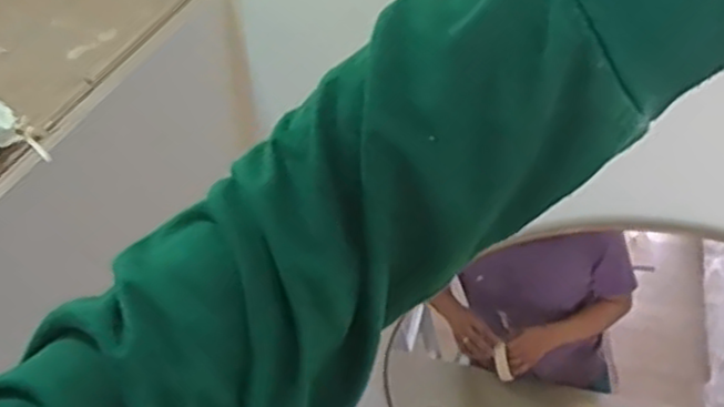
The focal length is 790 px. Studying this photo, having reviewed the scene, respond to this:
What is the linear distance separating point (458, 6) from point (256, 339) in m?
0.135

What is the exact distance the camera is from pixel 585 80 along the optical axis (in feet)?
0.861

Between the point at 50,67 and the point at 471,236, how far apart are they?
68.5 cm

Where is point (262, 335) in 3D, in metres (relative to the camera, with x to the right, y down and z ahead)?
(-0.033, 0.044, 0.264)

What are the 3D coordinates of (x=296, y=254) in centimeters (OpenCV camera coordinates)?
(-2.2, 1.7, 26.8)

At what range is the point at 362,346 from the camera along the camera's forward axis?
31.6 cm

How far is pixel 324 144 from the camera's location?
282 millimetres

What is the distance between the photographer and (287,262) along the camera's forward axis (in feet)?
0.878

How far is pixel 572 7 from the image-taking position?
0.259 metres

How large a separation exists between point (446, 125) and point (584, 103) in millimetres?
47

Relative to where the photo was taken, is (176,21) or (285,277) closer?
(285,277)

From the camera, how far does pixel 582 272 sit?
6.045 feet

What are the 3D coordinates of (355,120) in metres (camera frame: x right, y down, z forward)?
(-0.002, -0.030, 0.281)

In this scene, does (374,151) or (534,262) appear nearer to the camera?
(374,151)

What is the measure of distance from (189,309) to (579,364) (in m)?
1.962

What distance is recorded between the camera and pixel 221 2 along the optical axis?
3.379ft

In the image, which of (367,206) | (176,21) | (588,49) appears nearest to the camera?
(588,49)

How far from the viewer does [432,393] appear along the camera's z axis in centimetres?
222.7

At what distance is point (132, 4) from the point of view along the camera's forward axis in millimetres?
994

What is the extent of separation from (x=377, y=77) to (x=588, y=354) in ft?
6.324

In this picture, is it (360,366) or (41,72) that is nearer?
(360,366)

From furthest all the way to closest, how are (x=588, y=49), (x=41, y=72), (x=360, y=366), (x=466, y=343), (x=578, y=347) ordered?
(x=578, y=347) > (x=466, y=343) > (x=41, y=72) > (x=360, y=366) > (x=588, y=49)

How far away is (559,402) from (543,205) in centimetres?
185.3
